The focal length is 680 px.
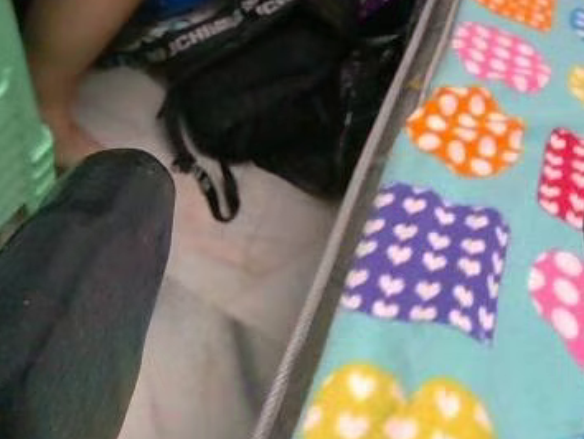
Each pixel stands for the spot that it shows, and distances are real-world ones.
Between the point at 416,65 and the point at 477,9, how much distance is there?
133 millimetres

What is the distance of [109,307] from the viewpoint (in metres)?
0.079

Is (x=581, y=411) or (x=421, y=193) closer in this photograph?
(x=581, y=411)

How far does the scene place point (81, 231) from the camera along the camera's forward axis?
3.01 inches

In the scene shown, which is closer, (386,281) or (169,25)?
(386,281)

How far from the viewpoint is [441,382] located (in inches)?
18.25

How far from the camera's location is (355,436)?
43.4 centimetres

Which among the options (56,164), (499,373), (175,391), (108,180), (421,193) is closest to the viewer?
(108,180)

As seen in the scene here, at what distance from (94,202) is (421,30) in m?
0.863

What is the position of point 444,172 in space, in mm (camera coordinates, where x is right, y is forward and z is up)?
(143, 615, 43)

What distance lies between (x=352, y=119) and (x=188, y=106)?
0.979 feet

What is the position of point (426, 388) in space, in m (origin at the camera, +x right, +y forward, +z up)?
(0.091, 0.459, -0.113)

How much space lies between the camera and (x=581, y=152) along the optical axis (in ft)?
2.265

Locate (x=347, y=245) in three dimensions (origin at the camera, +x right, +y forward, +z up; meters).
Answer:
(0.049, 0.576, -0.021)

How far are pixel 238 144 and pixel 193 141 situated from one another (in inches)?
2.99

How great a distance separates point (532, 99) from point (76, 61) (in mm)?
572

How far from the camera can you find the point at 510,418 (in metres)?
0.463

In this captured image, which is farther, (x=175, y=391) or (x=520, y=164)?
(x=175, y=391)

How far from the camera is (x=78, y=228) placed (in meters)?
0.077

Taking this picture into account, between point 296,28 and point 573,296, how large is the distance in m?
0.678

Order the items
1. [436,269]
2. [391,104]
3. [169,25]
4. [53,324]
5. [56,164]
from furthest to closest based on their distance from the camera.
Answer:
[169,25]
[56,164]
[391,104]
[436,269]
[53,324]

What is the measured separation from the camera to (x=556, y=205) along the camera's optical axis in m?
0.626

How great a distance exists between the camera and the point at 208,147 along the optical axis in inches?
44.00
